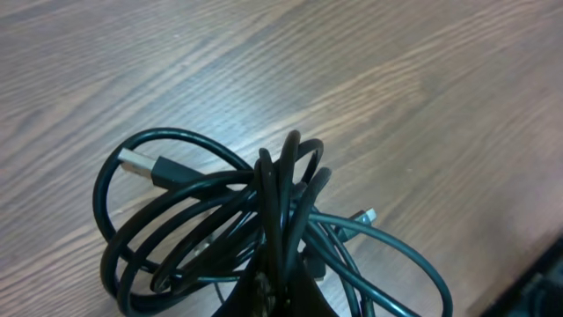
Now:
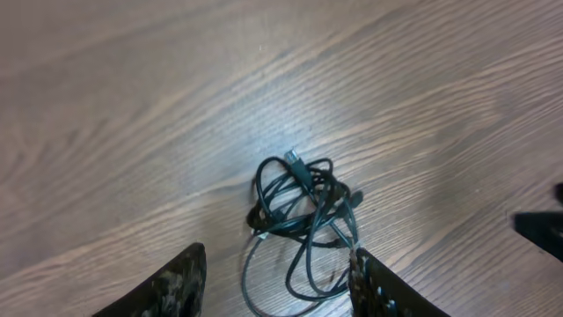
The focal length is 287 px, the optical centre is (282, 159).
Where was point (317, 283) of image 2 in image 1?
hidden
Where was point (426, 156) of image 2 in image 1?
[362, 141]
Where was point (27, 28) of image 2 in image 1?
out of view
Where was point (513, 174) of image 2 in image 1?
[440, 150]
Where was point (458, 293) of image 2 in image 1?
[401, 269]
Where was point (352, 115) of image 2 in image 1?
[286, 105]
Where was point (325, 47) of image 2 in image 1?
[251, 32]
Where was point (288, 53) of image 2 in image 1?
[211, 40]
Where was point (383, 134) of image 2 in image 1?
[319, 122]
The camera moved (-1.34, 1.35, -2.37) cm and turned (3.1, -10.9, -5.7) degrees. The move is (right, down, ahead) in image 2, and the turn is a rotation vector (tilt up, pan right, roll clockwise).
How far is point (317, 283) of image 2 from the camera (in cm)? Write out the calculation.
Same point in image 1: hidden, so can't triangulate
Depth by eye ≈ 33.2 cm
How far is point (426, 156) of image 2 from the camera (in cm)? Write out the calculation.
Same point in image 1: (362, 141)
Lens distortion: small
With the camera's turn undone = (362, 141) rotated by (-3.1, 10.9, 5.7) degrees = (425, 167)
Disparity in y = 167 − 156 = 11 px
Pixels from centre = 167 − 159 = 8 px
Depth = (focal length × move down − pixels from centre × move ahead) ÷ disparity = (287 × 1.35 − 8 × (-2.37)) ÷ 11 = (387.45 − (-18.96)) ÷ 11 = 406.41 ÷ 11 = 36.9 cm
